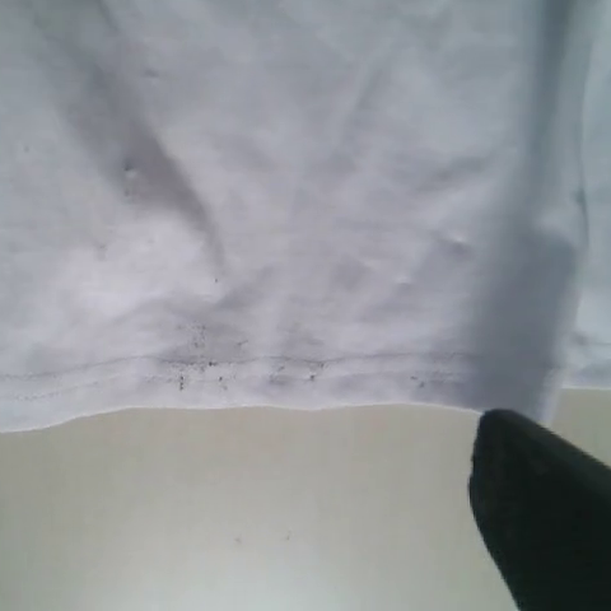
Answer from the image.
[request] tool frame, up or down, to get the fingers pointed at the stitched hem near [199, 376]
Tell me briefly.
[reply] Move down.
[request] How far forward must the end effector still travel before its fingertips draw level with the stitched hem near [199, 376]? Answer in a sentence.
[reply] The axial distance from the jaws to the stitched hem near [199, 376] is 104 millimeters.
